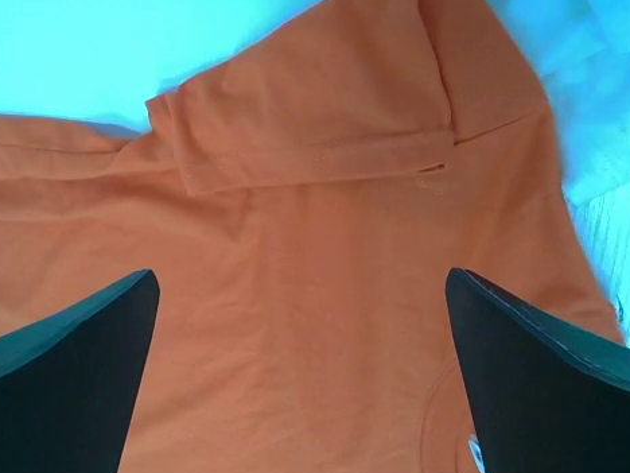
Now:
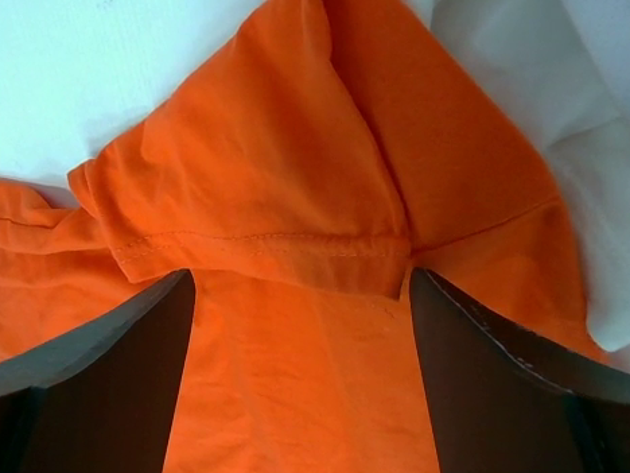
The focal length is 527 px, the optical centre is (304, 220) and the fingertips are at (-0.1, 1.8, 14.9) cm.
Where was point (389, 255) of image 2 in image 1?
[439, 141]
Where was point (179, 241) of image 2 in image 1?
[241, 160]
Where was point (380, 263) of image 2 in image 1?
[432, 148]
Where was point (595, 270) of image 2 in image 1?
[568, 152]
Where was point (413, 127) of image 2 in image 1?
[465, 58]
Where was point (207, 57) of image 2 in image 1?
[304, 10]
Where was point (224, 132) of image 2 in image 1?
[312, 64]
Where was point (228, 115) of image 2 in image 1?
[317, 51]
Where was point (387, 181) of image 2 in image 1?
[442, 93]
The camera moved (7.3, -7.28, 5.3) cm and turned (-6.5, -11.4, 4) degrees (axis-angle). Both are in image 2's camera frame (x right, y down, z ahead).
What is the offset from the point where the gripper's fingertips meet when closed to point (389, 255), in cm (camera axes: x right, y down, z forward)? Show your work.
In image 1: (439, 141)
Lens distortion: small
Corrected for the turn = (439, 141) rotated by (6.5, 11.4, -4) degrees = (555, 56)
Disparity in y = 56 - 255 = -199 px
Pixels from centre = 56 - 220 = -164 px
Depth = (focal length * move down - pixels from centre * move ahead) / disparity = (527 * (-7.28) - (-164) * 5.3) / (-199) = (-3836.56 - (-869.2)) / (-199) = -2967.36 / (-199) = 14.9 cm
Right of the camera = (x - centre x) * depth / focal length = (389 - 304) * 14.9 / 527 = 2.4 cm
Down from the camera = (y - centre y) * depth / focal length = (255 - 220) * 14.9 / 527 = 1.0 cm
From the fingertips = (right, down, depth) - fingertips = (2.4, 1.0, 14.9) - (-0.1, 1.8, 14.9) = (2.5, -0.8, 0.0) cm
Would closing now pinch that exact spot? maybe
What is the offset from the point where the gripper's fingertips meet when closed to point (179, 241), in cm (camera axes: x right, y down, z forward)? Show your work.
In image 1: (241, 160)
Lens distortion: small
Corrected for the turn = (241, 160) rotated by (6.5, 11.4, -4) degrees = (340, 100)
Disparity in x = 340 - 179 = 161 px
Pixels from centre = 340 - 304 = 36 px
Depth = (focal length * move right - pixels from centre * move ahead) / disparity = (527 * 7.3 - 36 * 5.3) / 161 = (3847.1 - 190.8) / 161 = 3656.3 / 161 = 22.7 cm
Right of the camera = (x - centre x) * depth / focal length = (179 - 304) * 22.7 / 527 = -5.4 cm
Down from the camera = (y - centre y) * depth / focal length = (241 - 220) * 22.7 / 527 = 0.9 cm
From the fingertips = (right, down, depth) - fingertips = (-5.4, 0.9, 22.7) - (-0.1, 1.8, 14.9) = (-5.3, -0.9, 7.8) cm
Would closing now pinch that exact spot? no
